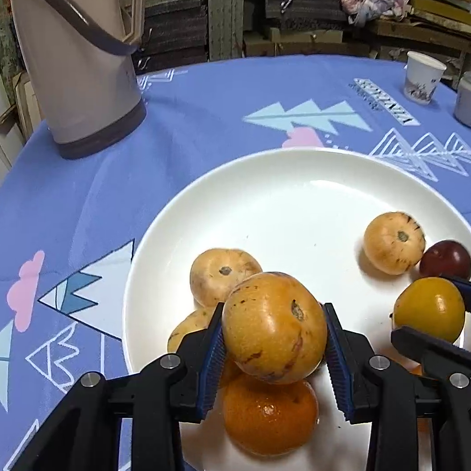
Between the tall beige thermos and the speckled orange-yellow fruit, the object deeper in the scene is the tall beige thermos.
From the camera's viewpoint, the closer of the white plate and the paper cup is the white plate.
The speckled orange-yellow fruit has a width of 0.038 metres.
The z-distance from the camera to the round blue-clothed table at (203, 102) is 0.362 metres.
